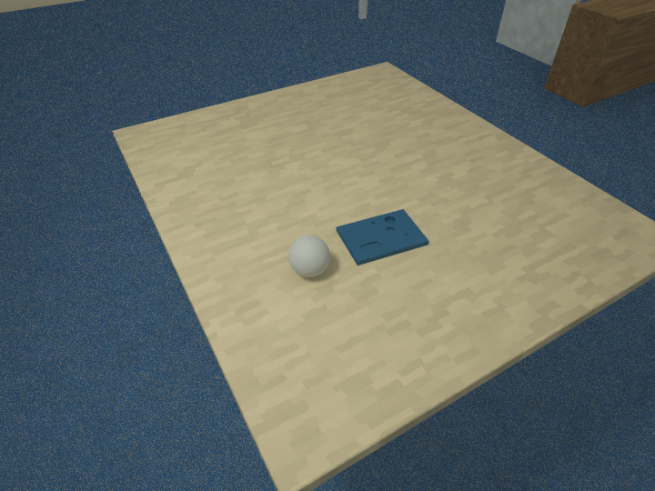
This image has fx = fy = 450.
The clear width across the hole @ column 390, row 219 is 0.8 inches.
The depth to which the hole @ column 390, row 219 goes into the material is 0.3 inches.
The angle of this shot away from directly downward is 46 deg.
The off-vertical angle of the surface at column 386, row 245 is 89 deg.
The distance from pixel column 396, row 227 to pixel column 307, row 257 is 8.5 inches.
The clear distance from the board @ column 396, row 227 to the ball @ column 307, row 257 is 2.0 inches.
